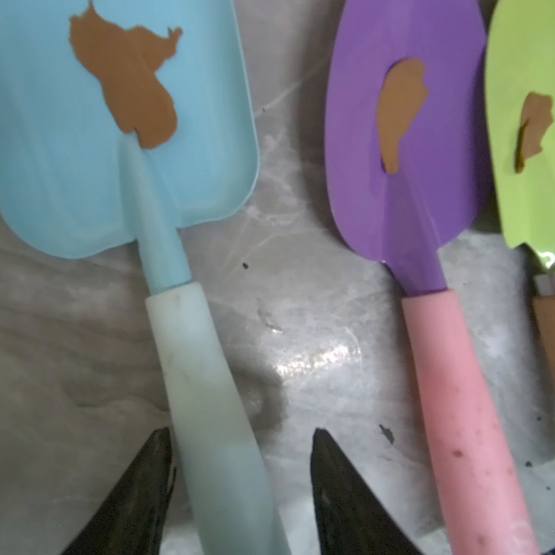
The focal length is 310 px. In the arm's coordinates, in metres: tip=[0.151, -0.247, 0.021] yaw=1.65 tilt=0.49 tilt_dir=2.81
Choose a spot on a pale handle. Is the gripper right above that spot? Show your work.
Pale handle: pixel (205, 385)
Going straight down, the gripper lands at: (239, 450)
Offset right in the image ≈ -0.011 m
Offset up in the image ≈ 0.022 m
Image right, in the arm's axes = (cos(yaw), sin(yaw)) = (cos(1.65), sin(1.65)) = (-0.079, 0.997)
Image up, in the arm's axes = (-sin(yaw), cos(yaw)) = (-0.997, -0.079)
Move = offset right · image right + offset up · image up = -0.011 · (-0.079, 0.997) + 0.022 · (-0.997, -0.079) = (-0.021, -0.013) m
Target = tip + move = (0.151, -0.247) + (-0.021, -0.013) = (0.130, -0.260) m
Distance to move = √((-0.021)² + (-0.013)²) = 0.025 m
Lined up (within 0.02 m)? 0.025 ≥ 0.02, so no
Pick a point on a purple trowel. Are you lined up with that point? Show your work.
Purple trowel: pixel (407, 144)
Going straight down, the gripper lands at: (239, 450)
Offset right in the image ≈ 0.063 m
Offset up in the image ≈ 0.093 m
Image right, in the arm's axes = (cos(yaw), sin(yaw)) = (cos(1.65), sin(1.65)) = (-0.079, 0.997)
Image up, in the arm's axes = (-sin(yaw), cos(yaw)) = (-0.997, -0.079)
Move = offset right · image right + offset up · image up = 0.063 · (-0.079, 0.997) + 0.093 · (-0.997, -0.079) = (-0.098, 0.055) m
Target = tip + move = (0.151, -0.247) + (-0.098, 0.055) = (0.053, -0.192) m
Distance to move = √((-0.098)² + 0.055²) = 0.112 m
Lined up (within 0.02 m)? 0.112 ≥ 0.02, so no
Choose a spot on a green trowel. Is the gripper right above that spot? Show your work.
Green trowel: pixel (552, 119)
Going straight down, the gripper lands at: (239, 450)
Offset right in the image ≈ 0.127 m
Offset up in the image ≈ 0.106 m
Image right, in the arm's axes = (cos(yaw), sin(yaw)) = (cos(1.65), sin(1.65)) = (-0.079, 0.997)
Image up, in the arm's axes = (-sin(yaw), cos(yaw)) = (-0.997, -0.079)
Move = offset right · image right + offset up · image up = 0.127 · (-0.079, 0.997) + 0.106 · (-0.997, -0.079) = (-0.116, 0.118) m
Target = tip + move = (0.151, -0.247) + (-0.116, 0.118) = (0.035, -0.129) m
Distance to move = √((-0.116)² + 0.118²) = 0.165 m
Lined up (within 0.02 m)? 0.165 ≥ 0.02, so no
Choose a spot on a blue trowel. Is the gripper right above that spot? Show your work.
Blue trowel: pixel (104, 144)
Going straight down, the gripper lands at: (239, 450)
Offset right in the image ≈ -0.039 m
Offset up in the image ≈ 0.086 m
Image right, in the arm's axes = (cos(yaw), sin(yaw)) = (cos(1.65), sin(1.65)) = (-0.079, 0.997)
Image up, in the arm's axes = (-sin(yaw), cos(yaw)) = (-0.997, -0.079)
Move = offset right · image right + offset up · image up = -0.039 · (-0.079, 0.997) + 0.086 · (-0.997, -0.079) = (-0.083, -0.046) m
Target = tip + move = (0.151, -0.247) + (-0.083, -0.046) = (0.068, -0.293) m
Distance to move = √((-0.083)² + (-0.046)²) = 0.095 m
Lined up (within 0.02 m)? 0.095 ≥ 0.02, so no
